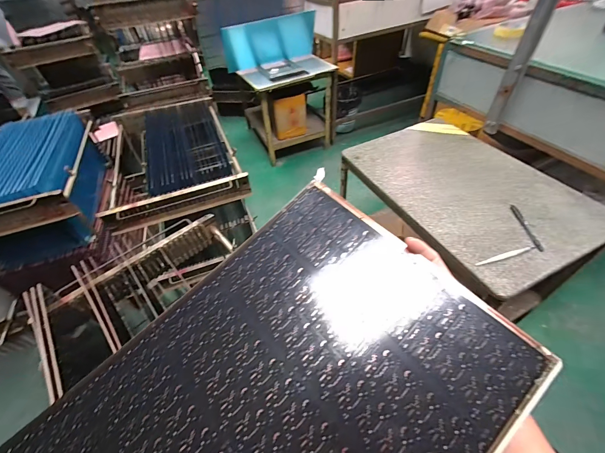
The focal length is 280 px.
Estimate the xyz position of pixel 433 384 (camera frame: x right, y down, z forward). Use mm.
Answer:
(118, 143, 257)

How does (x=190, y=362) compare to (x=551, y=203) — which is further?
(x=551, y=203)

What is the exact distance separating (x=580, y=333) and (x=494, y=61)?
0.981 m

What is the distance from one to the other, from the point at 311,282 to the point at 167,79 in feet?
5.017

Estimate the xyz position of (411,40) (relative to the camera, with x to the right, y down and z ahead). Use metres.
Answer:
(0.829, -1.426, 2.167)

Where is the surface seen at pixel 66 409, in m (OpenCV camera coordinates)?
(-0.234, 0.181, 0.272)

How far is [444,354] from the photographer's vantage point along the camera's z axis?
10.45 inches

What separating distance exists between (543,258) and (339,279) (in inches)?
22.08

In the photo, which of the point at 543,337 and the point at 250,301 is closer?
the point at 250,301

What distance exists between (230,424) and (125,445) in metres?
0.098

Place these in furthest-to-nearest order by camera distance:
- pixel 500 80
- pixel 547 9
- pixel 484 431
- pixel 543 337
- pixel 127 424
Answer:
1. pixel 543 337
2. pixel 500 80
3. pixel 547 9
4. pixel 127 424
5. pixel 484 431

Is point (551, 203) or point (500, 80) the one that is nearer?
point (551, 203)

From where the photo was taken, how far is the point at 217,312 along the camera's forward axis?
1.020ft

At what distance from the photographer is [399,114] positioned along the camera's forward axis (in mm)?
2051

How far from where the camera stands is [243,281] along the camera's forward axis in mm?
325

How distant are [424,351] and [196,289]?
9.90 inches

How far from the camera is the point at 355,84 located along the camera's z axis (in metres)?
2.387

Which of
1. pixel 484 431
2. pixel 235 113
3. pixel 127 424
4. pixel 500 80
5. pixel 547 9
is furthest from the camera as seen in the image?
pixel 235 113

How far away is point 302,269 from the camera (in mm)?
321

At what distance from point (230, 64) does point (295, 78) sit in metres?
0.411

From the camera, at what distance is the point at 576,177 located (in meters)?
0.983

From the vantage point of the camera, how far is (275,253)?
33.6 cm

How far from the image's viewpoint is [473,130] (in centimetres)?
126.4
